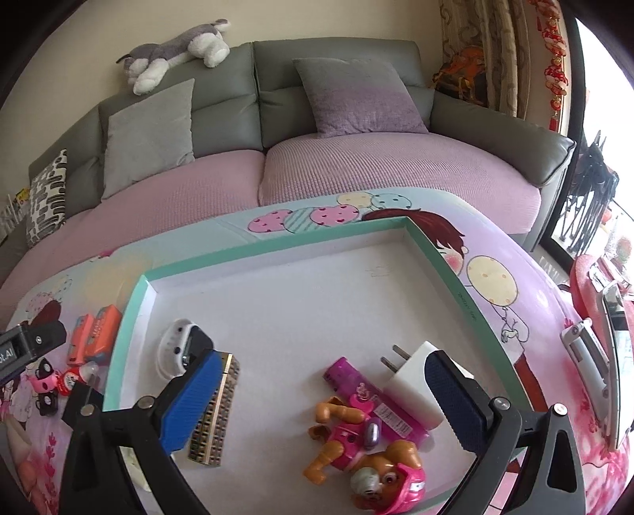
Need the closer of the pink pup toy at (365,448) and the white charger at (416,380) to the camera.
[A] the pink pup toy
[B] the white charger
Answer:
[A]
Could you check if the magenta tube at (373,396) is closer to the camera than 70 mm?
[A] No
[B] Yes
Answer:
[A]
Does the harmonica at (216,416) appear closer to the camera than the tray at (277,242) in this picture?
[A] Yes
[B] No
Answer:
[A]
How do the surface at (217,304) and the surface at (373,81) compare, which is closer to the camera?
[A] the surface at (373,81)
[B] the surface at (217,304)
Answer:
[B]
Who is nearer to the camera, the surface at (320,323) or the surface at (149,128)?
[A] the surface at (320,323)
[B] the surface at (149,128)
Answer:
[A]
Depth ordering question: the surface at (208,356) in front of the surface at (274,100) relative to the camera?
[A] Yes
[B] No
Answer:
[A]
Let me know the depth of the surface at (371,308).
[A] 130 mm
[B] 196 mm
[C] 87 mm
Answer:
[B]
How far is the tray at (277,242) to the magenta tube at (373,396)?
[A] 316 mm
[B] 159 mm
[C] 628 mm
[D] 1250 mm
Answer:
[B]
